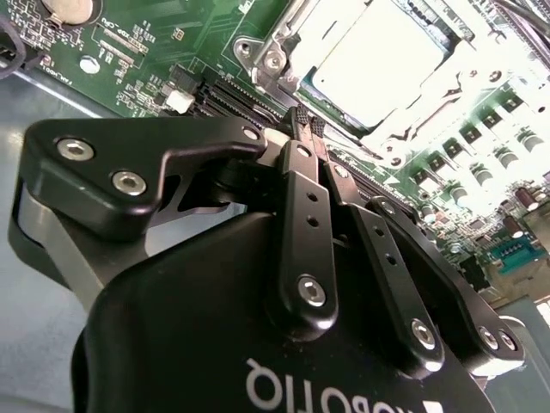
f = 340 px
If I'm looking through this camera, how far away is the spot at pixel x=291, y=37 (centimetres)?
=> 13.4 cm.
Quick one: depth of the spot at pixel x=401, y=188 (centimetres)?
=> 18.8 cm.
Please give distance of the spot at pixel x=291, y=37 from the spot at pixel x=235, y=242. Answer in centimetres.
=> 9.3 cm.
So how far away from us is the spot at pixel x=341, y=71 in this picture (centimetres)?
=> 14.1 cm.
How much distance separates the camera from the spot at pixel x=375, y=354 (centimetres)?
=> 7.4 cm.
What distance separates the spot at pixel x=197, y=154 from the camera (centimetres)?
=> 9.7 cm.
